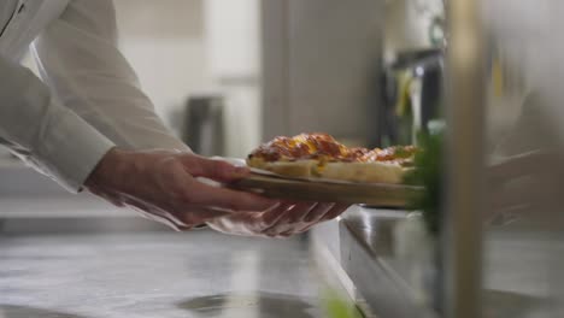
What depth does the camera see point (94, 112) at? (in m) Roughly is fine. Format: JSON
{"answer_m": 1.85}
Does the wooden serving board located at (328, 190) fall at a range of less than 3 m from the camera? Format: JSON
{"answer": true}
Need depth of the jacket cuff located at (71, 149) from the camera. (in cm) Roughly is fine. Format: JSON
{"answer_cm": 153}
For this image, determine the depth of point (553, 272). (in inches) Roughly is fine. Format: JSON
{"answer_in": 42}
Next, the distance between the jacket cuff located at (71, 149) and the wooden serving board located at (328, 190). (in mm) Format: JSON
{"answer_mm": 341}
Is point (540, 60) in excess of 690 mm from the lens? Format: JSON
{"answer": true}
